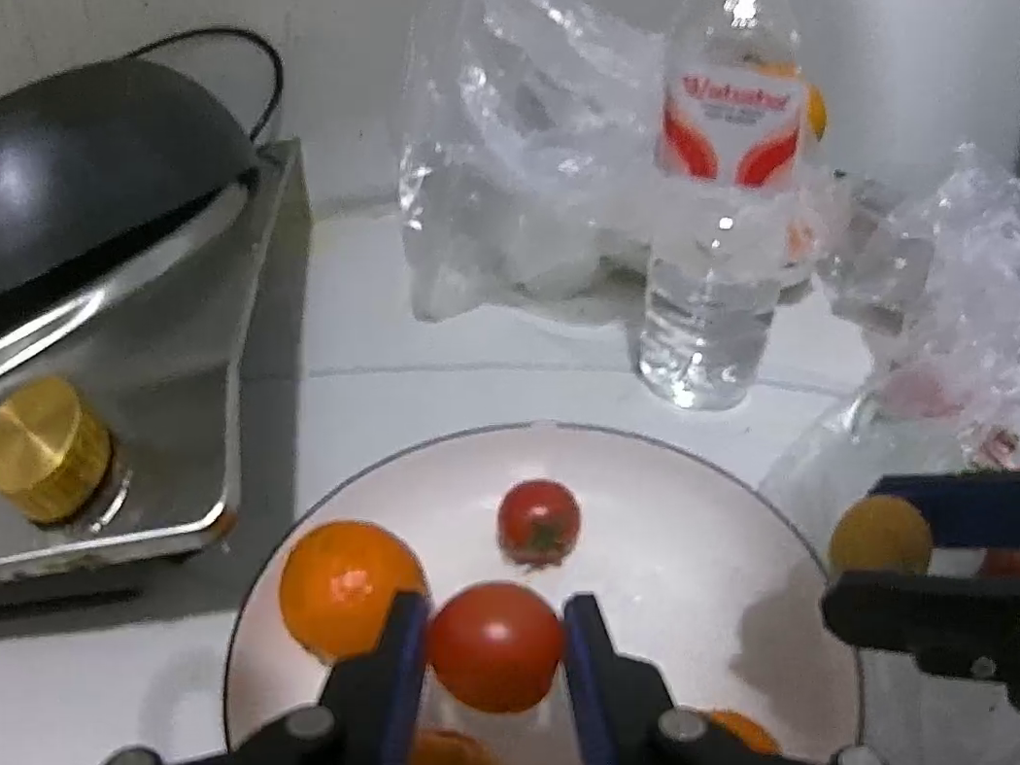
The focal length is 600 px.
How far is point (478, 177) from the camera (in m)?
0.280
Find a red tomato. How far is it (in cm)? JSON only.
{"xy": [495, 645], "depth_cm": 10.9}
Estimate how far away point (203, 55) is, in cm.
38.3
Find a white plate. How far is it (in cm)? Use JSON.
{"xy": [738, 516], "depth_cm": 18.7}
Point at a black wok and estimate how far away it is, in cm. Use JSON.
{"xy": [49, 176], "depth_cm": 20.7}
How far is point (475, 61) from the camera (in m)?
0.260
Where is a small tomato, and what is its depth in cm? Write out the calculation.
Location: (539, 519)
Opposite edges: (539, 479), (539, 569)
Span in pixels = 569 - 479 = 90 px
Actual span ≈ 3.0 cm
Distance from the camera = focal length * actual span / span in pixels = 600 * 3.0 / 90 = 20.0 cm
